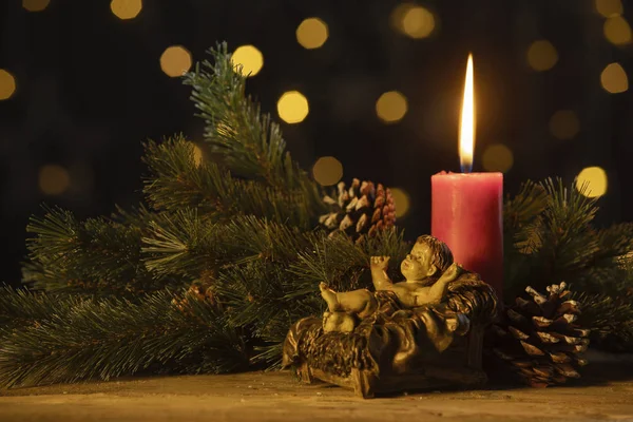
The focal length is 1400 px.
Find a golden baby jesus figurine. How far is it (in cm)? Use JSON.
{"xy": [409, 291], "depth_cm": 75.4}
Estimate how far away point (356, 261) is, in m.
0.804
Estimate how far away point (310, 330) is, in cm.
74.9
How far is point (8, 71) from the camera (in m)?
1.201
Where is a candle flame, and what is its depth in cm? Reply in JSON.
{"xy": [467, 121], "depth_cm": 82.4}
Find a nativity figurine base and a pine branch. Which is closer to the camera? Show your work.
Nativity figurine base: pixel (398, 338), depth: about 72.1 cm
Pine branch: pixel (246, 130), depth: about 89.9 cm
Depths: 72.1 < 89.9
Closer: nativity figurine base
